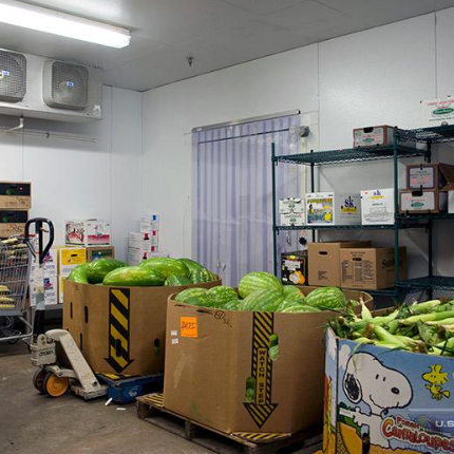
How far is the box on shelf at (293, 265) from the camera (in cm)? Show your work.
Endpoints: (295, 251), (295, 284)
Physical span ≈ 30.6 cm
Apparent span = 284 - 251 = 33 px
Focal length ≈ 540 px
Depth = focal length × physical span / apparent span = 540 × 30.6 / 33 = 500.7 cm
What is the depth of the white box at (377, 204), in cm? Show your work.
Endpoints: (378, 188), (378, 225)
Physical span ≈ 29.7 cm
Apparent span = 225 - 188 = 37 px
Depth = focal length × physical span / apparent span = 540 × 29.7 / 37 = 433.5 cm
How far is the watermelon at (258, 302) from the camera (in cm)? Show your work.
Endpoints: (241, 300), (282, 301)
Physical span ≈ 22.8 cm
Apparent span = √((282 - 241)² + (301 - 300)²) = 41 px
Depth = focal length × physical span / apparent span = 540 × 22.8 / 41 = 300.3 cm
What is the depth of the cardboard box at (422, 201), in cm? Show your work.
Endpoints: (398, 202), (446, 201)
Physical span ≈ 35.6 cm
Apparent span = √((446 - 398)² + (202 - 201)²) = 48 px
Depth = focal length × physical span / apparent span = 540 × 35.6 / 48 = 400.5 cm
